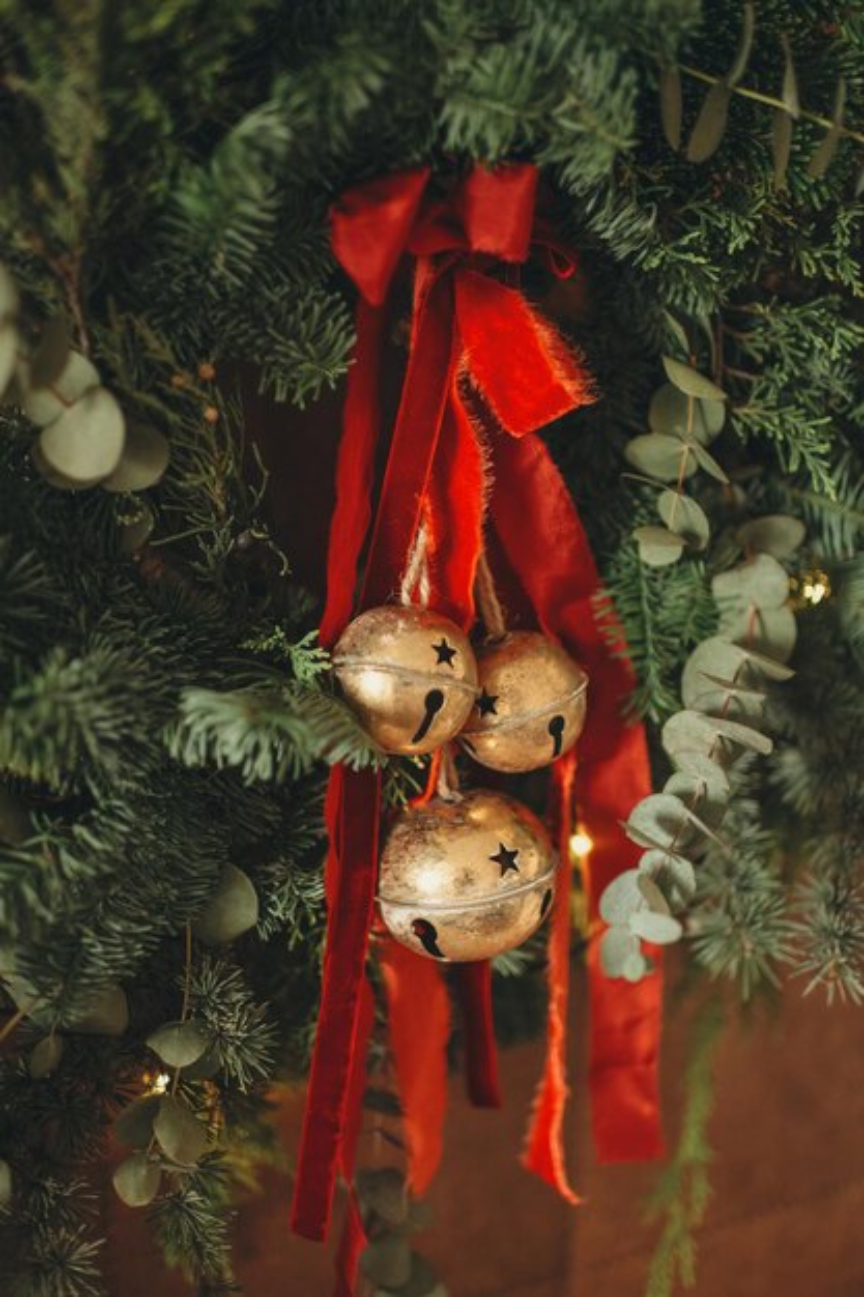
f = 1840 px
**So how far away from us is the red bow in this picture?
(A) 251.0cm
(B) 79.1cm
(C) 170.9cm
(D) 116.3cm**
B

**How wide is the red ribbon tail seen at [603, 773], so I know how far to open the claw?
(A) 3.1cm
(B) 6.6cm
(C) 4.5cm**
A

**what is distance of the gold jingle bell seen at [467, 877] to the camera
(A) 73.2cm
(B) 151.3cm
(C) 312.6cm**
A

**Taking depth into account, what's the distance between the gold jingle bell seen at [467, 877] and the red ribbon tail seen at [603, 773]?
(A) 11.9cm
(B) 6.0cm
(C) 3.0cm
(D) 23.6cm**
A

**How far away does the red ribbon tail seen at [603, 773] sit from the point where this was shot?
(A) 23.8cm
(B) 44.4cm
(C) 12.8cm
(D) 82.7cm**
D

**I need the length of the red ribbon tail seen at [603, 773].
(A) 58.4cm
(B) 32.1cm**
B

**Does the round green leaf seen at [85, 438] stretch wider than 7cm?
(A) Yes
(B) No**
B

